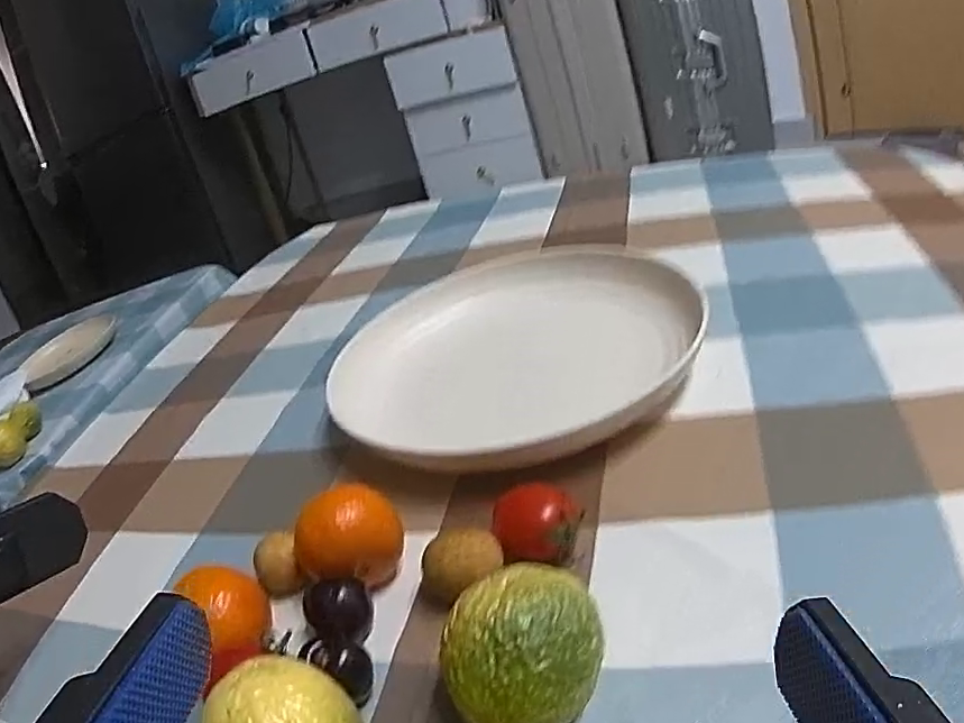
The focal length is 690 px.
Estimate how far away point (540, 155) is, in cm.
187.0
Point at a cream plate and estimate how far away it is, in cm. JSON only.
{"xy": [519, 360], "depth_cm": 37.0}
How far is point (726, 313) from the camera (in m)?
0.363
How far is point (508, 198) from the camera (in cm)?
64.3
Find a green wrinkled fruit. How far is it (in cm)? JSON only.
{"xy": [525, 633], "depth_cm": 17.1}
